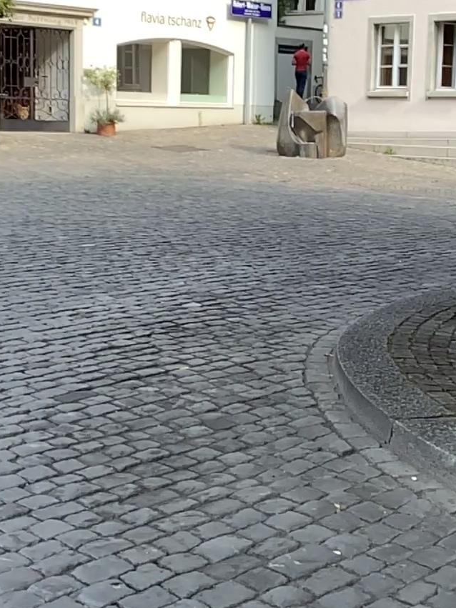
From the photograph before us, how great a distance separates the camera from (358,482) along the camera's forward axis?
4134mm

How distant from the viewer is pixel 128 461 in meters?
4.35

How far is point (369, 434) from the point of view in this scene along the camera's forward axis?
4584 millimetres

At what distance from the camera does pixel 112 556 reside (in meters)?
3.49

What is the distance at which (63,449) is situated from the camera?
445 cm
